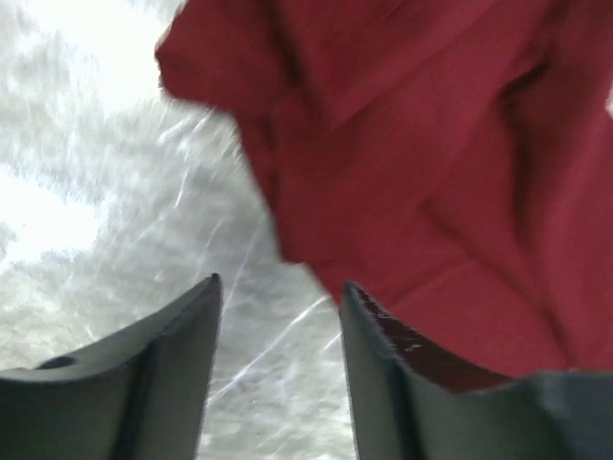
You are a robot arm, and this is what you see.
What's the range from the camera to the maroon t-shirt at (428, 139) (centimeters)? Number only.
21.3
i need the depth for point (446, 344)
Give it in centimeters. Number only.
30.3
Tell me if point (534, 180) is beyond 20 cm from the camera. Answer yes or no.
Yes.
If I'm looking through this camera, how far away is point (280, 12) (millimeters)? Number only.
160
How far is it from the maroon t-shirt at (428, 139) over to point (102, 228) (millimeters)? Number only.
170
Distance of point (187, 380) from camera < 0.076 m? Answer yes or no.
No.
